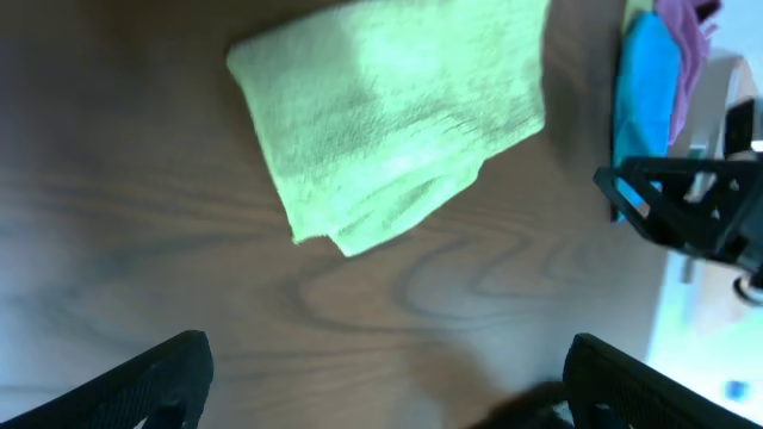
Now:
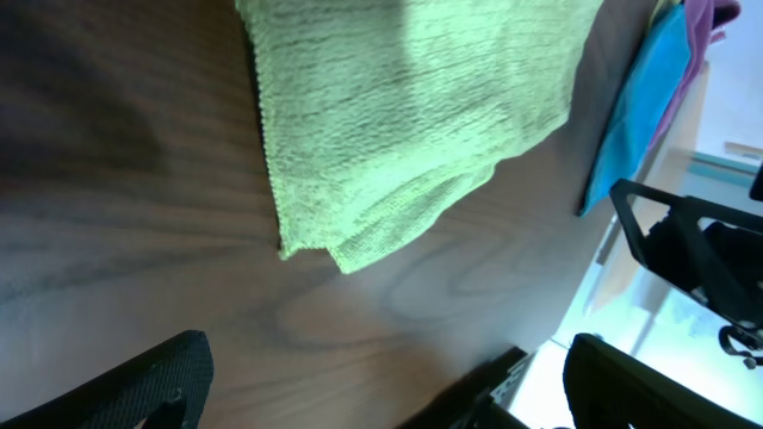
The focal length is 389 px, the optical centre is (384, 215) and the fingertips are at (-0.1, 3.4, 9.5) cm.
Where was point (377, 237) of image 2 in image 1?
[369, 227]
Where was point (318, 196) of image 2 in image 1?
[307, 189]
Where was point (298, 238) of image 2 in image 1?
[304, 227]
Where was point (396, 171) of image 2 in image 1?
[370, 172]
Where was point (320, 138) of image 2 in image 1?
[297, 147]
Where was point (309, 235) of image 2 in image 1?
[310, 223]
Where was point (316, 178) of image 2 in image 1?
[302, 175]
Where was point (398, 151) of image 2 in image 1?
[361, 153]
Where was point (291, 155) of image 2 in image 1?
[281, 161]
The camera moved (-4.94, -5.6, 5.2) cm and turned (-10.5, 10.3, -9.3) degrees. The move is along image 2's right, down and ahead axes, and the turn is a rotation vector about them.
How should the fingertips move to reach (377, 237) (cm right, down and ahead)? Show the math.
Same point in image 1: (369, 227)
Lens distortion: small
With the camera's turn undone = (369, 227) rotated by (10.5, -10.3, 9.3) degrees = (301, 146)
Disparity in y = 146 − 237 = -91 px
Pixels from centre = 146 − 215 = -69 px
Depth = (focal length × move down − pixels from centre × move ahead) ÷ disparity = (389 × (-5.6) − (-69) × 5.2) ÷ (-91) = (-2178.4 − (-358.8)) ÷ (-91) = -1819.6 ÷ (-91) = 20.0 cm
Right of the camera = (x − centre x) × depth ÷ focal length = (377 − 384) × 20.0 ÷ 389 = -0.4 cm
Down from the camera = (y − centre y) × depth ÷ focal length = (237 − 215) × 20.0 ÷ 389 = 1.1 cm
Offset = (right, down, depth) − fingertips = (-0.4, 1.1, 20.0) − (-0.1, 3.4, 9.5) = (-0.3, -2.3, 10.5) cm
Between the fingers? no
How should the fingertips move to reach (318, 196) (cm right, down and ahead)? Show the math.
Same point in image 1: (307, 189)
Lens distortion: small
With the camera's turn undone = (307, 189) rotated by (10.5, -10.3, 9.3) degrees = (239, 93)
Disparity in y = 93 − 196 = -103 px
Pixels from centre = 93 − 215 = -122 px
Depth = (focal length × move down − pixels from centre × move ahead) ÷ disparity = (389 × (-5.6) − (-122) × 5.2) ÷ (-103) = (-2178.4 − (-634.4)) ÷ (-103) = -1544 ÷ (-103) = 15.0 cm
Right of the camera = (x − centre x) × depth ÷ focal length = (318 − 384) × 15.0 ÷ 389 = -2.5 cm
Down from the camera = (y − centre y) × depth ÷ focal length = (196 − 215) × 15.0 ÷ 389 = -0.7 cm
Offset = (right, down, depth) − fingertips = (-2.5, -0.7, 15.0) − (-0.1, 3.4, 9.5) = (-2.4, -4.1, 5.5) cm
Between the fingers? no
